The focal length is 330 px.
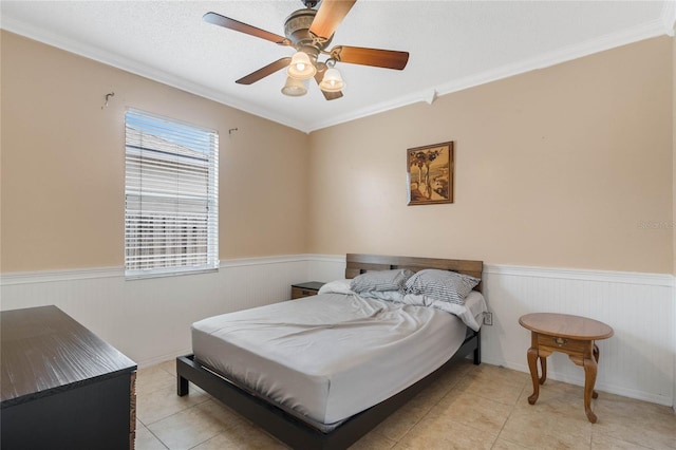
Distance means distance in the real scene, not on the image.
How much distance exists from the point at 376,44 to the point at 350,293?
7.51 feet

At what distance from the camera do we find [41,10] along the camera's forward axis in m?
2.24

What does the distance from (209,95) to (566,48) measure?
3377 mm

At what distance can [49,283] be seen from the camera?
2.51m

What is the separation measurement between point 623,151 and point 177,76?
3.94m

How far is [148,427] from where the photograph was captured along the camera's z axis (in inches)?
81.5

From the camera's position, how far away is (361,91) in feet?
11.5

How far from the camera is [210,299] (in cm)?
354

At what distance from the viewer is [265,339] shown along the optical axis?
2.04 meters

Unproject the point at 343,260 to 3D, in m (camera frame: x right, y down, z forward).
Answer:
(0.08, 0.47, 4.29)

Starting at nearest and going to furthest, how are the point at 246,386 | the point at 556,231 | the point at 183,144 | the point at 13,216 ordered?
the point at 246,386
the point at 13,216
the point at 556,231
the point at 183,144

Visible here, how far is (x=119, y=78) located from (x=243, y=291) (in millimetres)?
2420

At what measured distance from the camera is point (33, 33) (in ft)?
7.98

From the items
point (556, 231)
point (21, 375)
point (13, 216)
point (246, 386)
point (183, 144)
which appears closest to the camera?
point (21, 375)

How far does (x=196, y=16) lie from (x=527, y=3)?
2.26 metres

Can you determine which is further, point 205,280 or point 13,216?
point 205,280

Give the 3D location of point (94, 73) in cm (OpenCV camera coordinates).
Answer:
(-205, -128, 275)

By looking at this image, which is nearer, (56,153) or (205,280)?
(56,153)

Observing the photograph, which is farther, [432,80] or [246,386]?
[432,80]

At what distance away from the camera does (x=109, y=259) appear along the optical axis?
2.81 meters

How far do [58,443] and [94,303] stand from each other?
7.42 feet

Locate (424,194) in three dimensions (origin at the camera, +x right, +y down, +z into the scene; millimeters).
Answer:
(939, -328, 3555)

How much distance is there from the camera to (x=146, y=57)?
2.83 meters
